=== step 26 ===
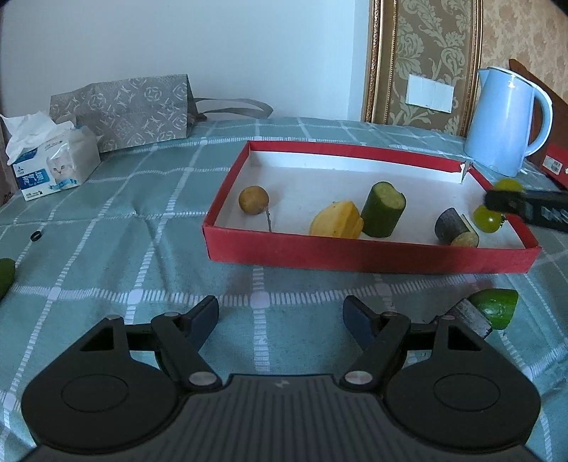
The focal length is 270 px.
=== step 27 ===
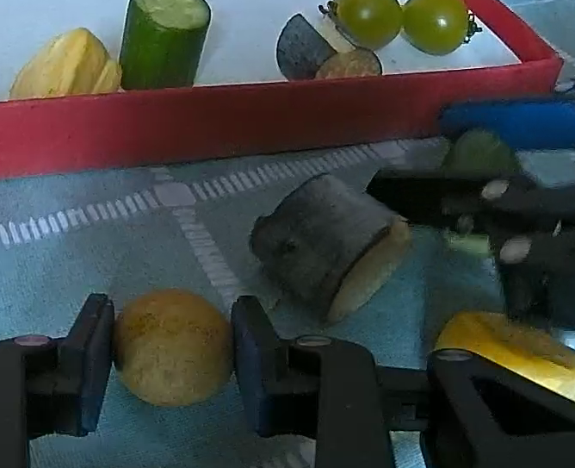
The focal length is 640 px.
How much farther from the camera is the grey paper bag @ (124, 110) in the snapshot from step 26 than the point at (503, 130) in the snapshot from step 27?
15.4 cm.
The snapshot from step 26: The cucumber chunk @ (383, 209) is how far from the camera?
20.7 cm.
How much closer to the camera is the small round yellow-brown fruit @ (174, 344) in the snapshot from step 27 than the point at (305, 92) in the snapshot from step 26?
53.5 cm.
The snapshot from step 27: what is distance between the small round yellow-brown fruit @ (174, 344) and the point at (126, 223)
8.0 cm.
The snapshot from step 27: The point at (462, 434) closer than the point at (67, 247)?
Yes.
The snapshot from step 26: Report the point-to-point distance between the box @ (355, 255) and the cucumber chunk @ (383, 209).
5.5 cm.
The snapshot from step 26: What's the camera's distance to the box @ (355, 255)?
18.1 cm.
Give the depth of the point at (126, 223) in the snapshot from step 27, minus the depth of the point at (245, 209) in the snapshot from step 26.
-3.3 cm.
